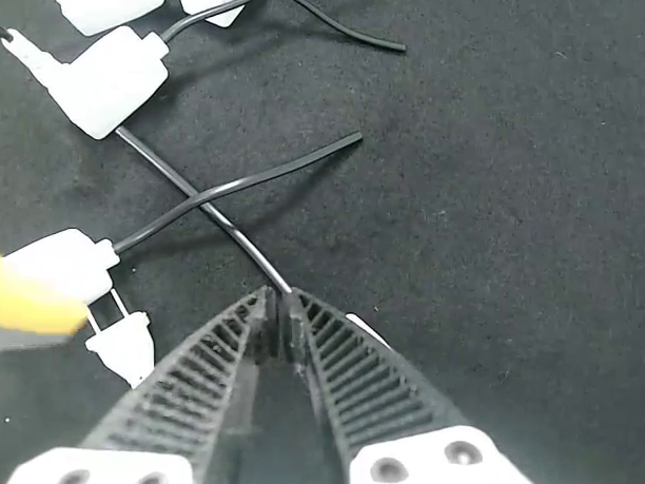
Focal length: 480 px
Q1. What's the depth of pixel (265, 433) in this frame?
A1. roughly 19.0 cm

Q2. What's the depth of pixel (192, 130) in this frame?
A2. roughly 23.4 cm

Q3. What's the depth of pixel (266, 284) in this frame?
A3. roughly 20.9 cm

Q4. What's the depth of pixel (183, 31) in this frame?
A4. roughly 25.4 cm

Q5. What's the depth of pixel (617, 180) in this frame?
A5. roughly 22.8 cm

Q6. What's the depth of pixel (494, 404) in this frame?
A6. roughly 19.5 cm

